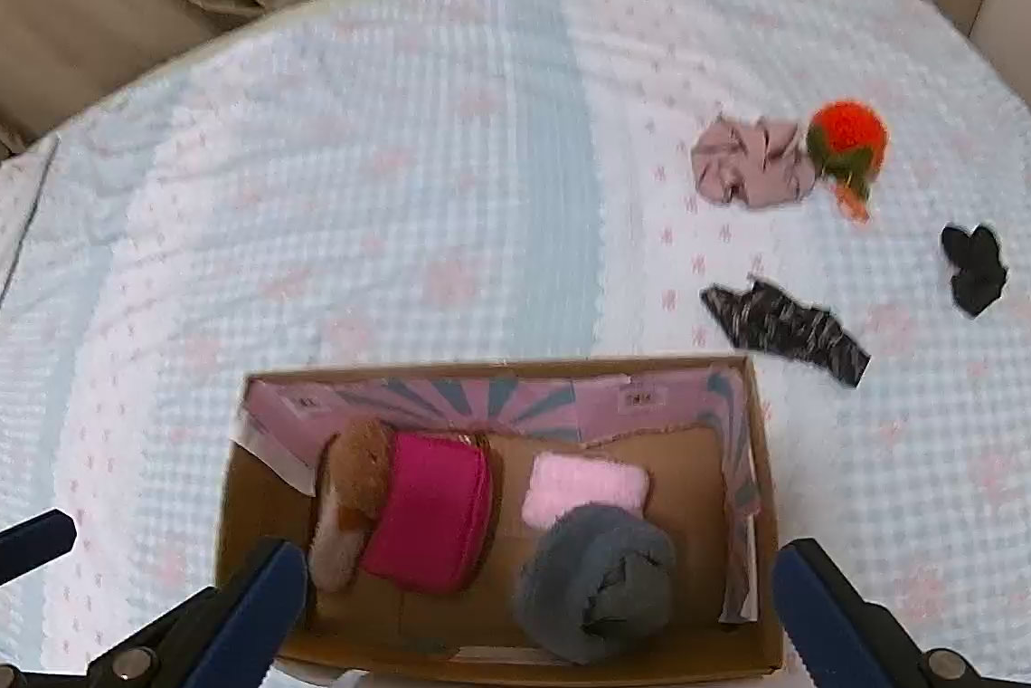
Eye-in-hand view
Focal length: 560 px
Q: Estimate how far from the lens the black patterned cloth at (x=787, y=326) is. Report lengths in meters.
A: Roughly 0.36 meters from the viewpoint.
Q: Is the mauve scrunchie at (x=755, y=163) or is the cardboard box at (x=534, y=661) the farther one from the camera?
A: I think the mauve scrunchie.
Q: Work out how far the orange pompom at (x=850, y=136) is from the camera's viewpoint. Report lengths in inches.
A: I'd say 15 inches.
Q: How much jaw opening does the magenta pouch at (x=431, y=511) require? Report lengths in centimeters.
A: The magenta pouch at (x=431, y=511): about 7 centimeters.
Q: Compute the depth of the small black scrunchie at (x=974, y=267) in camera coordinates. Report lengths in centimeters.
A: I'd say 34 centimeters.
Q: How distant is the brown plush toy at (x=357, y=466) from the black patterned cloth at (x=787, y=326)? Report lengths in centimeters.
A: Approximately 31 centimeters.
